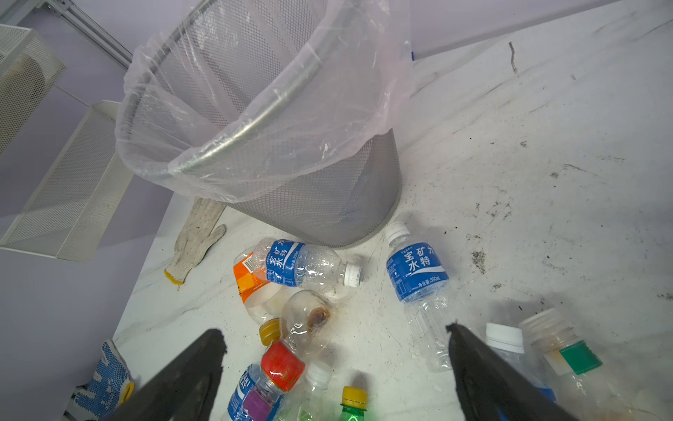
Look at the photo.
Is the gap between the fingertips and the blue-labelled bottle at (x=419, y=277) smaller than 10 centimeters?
No.
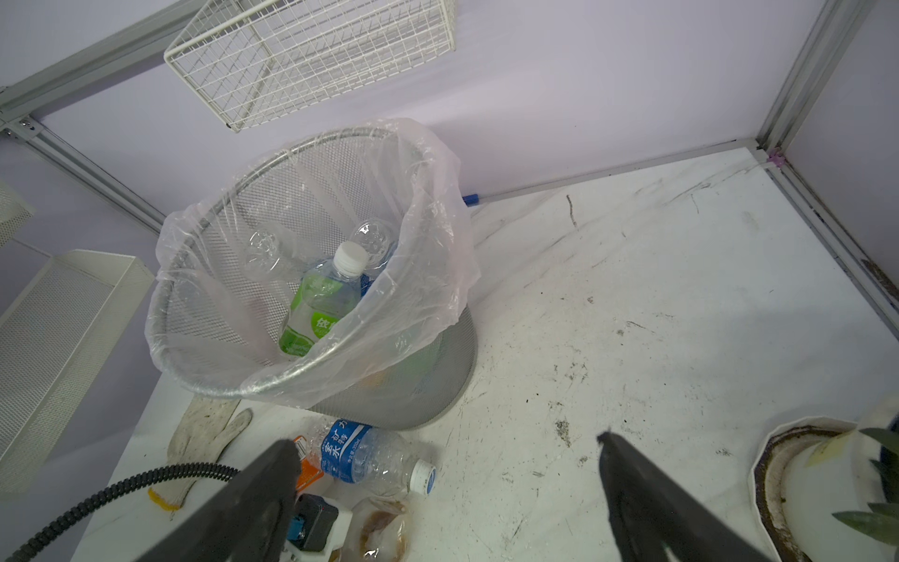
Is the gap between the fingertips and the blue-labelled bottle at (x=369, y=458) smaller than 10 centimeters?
No.
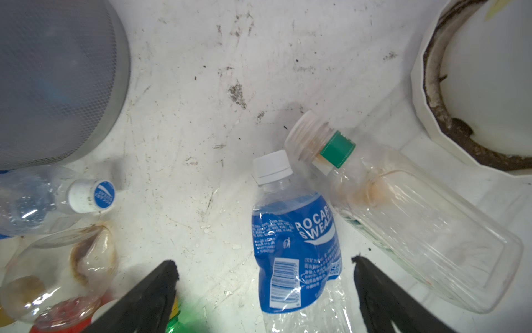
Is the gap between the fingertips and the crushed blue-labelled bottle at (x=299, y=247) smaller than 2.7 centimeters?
No.
